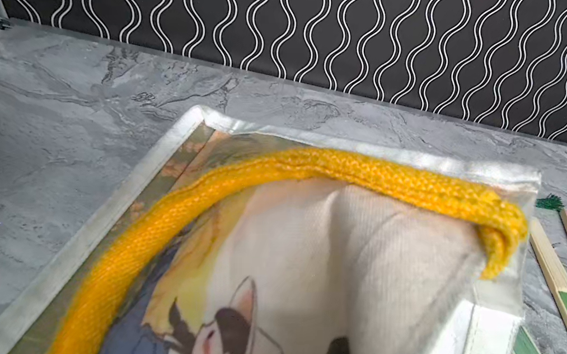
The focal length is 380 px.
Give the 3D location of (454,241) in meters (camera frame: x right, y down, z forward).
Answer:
(0.038, 0.013, 0.078)

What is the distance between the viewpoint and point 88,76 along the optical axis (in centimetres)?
49.5

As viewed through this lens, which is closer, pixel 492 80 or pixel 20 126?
pixel 20 126

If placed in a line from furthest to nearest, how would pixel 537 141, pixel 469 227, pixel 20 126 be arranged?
pixel 537 141 > pixel 20 126 > pixel 469 227

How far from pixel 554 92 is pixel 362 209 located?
62.0 centimetres

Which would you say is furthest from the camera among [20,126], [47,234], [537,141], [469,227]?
[537,141]

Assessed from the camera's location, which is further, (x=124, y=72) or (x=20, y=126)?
(x=124, y=72)

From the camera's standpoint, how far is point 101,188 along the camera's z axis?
15.67 inches

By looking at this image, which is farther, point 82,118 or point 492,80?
point 492,80

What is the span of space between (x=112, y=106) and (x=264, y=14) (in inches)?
8.35

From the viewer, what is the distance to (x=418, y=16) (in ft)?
1.587

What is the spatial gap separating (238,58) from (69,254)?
324 millimetres

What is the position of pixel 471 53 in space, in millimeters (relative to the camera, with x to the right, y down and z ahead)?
(280, -174, 506)

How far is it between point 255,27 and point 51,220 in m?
0.314

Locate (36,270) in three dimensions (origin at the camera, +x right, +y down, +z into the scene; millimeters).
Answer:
(-181, 65, 344)

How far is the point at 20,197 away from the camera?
382 mm

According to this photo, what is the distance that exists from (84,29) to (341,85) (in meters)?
0.353

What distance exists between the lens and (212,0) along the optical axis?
1.676 feet

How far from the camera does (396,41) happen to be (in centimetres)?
51.1

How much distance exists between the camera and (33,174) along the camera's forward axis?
1.311 ft

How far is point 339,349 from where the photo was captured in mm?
89

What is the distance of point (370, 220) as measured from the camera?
0.089 metres

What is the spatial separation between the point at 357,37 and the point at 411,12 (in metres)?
0.082
